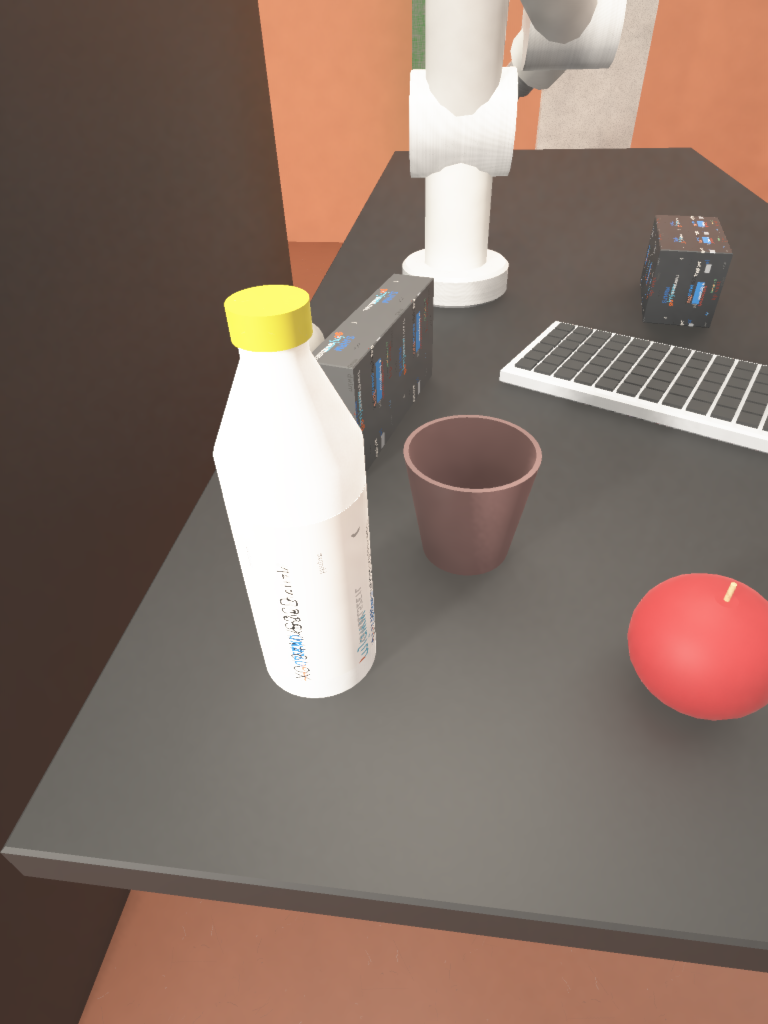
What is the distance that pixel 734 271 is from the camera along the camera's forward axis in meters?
0.786

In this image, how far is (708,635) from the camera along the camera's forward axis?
272mm

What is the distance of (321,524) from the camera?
250mm

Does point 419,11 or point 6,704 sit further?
point 419,11

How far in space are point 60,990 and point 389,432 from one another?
881mm

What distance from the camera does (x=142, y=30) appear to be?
0.888 m

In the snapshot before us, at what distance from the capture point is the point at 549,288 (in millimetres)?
760

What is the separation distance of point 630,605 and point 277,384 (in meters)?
0.254

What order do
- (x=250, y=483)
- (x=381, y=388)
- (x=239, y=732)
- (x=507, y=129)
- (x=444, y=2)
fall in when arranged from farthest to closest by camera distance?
(x=507, y=129)
(x=444, y=2)
(x=381, y=388)
(x=239, y=732)
(x=250, y=483)

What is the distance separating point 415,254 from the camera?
768mm

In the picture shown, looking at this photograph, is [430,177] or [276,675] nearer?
[276,675]

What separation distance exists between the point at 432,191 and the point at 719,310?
348 millimetres

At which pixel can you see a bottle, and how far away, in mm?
(296, 499), 238 mm

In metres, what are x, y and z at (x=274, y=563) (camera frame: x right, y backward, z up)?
(-0.046, -0.261, -0.022)

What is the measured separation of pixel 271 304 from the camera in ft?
0.707

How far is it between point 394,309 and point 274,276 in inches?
47.22

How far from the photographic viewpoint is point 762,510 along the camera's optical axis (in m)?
0.427

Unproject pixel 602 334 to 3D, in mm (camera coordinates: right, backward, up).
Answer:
(218, -614, 177)
